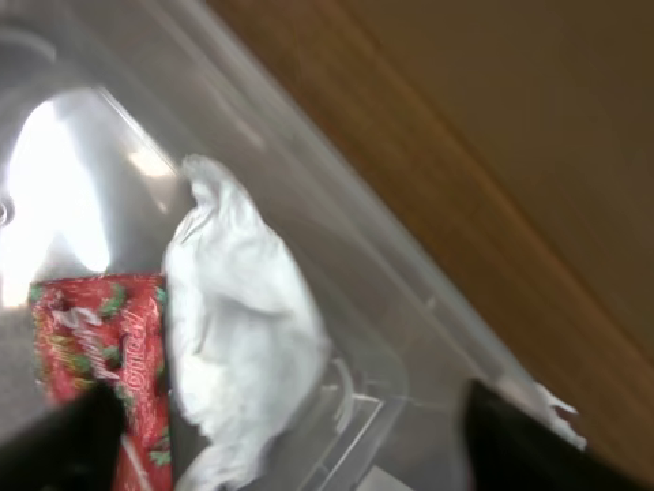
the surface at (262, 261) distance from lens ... 19.6 cm
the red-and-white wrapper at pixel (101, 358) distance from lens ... 18.2 cm
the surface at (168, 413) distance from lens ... 19.0 cm
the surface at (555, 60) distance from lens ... 37.5 cm
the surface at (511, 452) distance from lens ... 7.6 cm
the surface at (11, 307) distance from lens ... 18.9 cm
